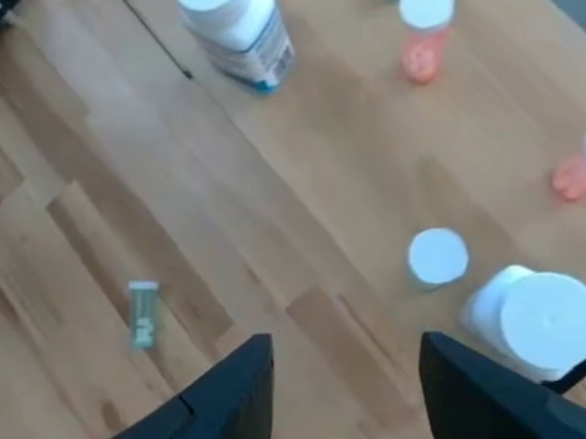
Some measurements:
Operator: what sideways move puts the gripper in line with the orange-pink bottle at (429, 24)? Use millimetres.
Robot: 50 millimeters right
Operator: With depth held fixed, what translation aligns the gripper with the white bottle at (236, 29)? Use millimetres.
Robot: 49 millimeters left, 85 millimeters up
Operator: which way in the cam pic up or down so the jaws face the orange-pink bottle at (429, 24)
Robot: up
